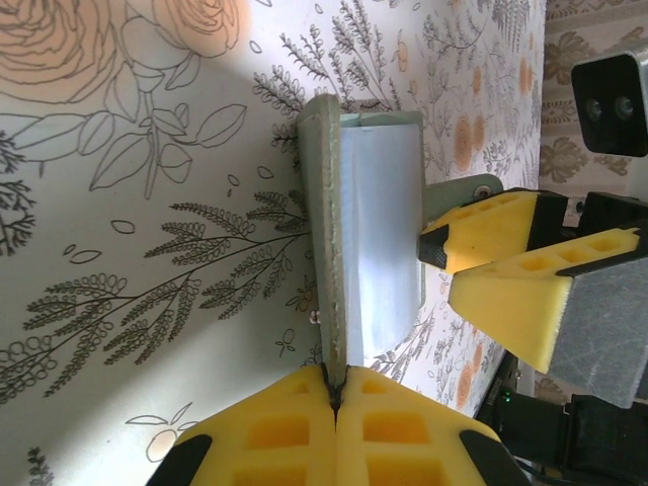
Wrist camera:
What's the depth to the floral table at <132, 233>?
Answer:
Around 0.09 m
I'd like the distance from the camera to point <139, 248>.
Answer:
Around 0.09 m
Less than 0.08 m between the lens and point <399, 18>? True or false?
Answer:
False
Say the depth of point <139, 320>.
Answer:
Around 0.09 m
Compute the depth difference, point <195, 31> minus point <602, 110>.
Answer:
Around -0.07 m
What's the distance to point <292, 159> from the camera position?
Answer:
Around 0.13 m
